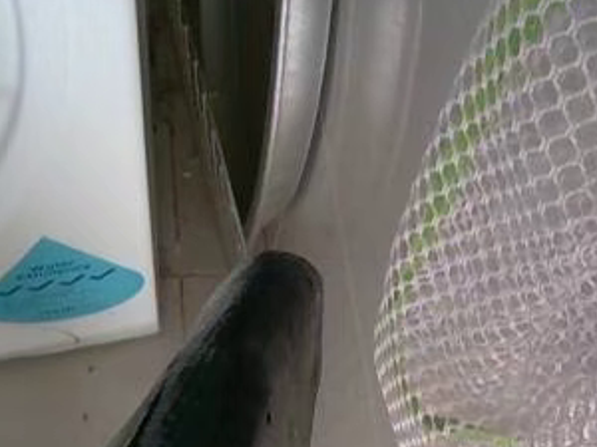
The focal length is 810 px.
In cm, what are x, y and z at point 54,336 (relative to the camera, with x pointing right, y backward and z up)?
(-18.9, -65.1, -9.0)

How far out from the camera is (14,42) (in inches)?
13.98

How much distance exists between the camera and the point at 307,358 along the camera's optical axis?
0.294ft

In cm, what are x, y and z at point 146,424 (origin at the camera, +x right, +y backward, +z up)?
(-1.2, -6.5, -1.6)

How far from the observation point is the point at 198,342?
0.076 m

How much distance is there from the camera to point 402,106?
44.2cm

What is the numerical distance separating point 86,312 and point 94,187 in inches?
7.45

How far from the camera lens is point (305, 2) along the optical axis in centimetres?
43.4

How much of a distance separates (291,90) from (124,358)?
13.05 inches

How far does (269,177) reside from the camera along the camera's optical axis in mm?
516

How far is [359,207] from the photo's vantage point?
0.489 metres

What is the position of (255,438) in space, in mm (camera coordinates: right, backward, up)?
(-3, -64, -17)

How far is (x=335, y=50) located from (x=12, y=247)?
0.222 meters

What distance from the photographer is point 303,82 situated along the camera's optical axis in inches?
18.40

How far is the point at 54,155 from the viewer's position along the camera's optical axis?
1.388 ft

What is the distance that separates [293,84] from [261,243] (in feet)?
0.475

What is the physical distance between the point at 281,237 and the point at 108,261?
0.115 meters
